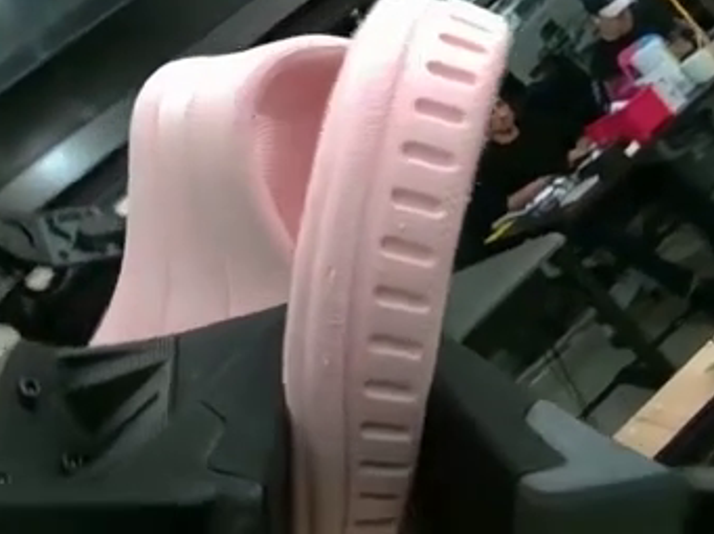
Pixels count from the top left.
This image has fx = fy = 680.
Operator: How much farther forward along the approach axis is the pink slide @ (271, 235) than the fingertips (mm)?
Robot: Around 28 millimetres to go.
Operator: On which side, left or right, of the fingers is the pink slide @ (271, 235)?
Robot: Easy: left.
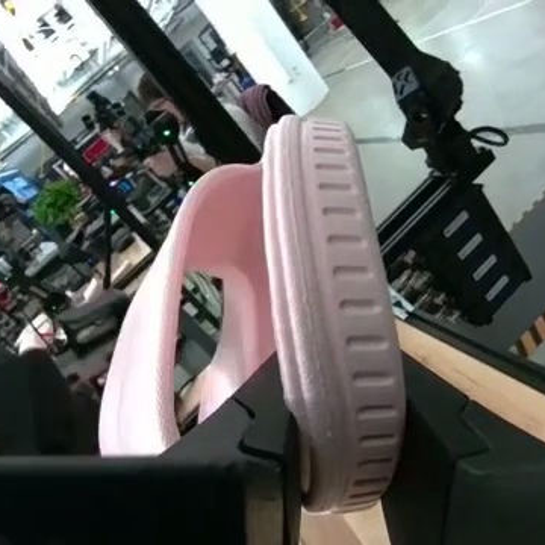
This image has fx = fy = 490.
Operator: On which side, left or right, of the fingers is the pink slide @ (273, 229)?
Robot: Easy: left.
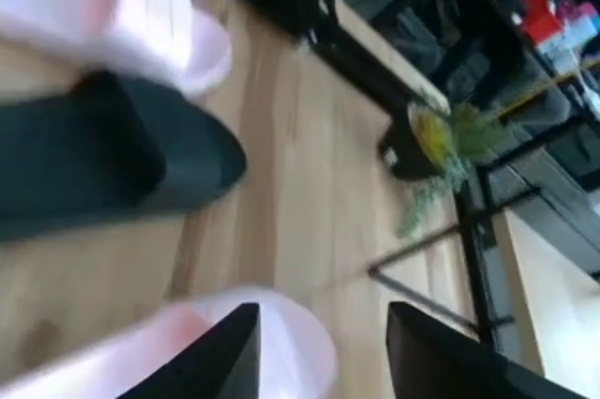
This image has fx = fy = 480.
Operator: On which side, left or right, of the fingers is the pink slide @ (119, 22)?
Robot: Easy: left.
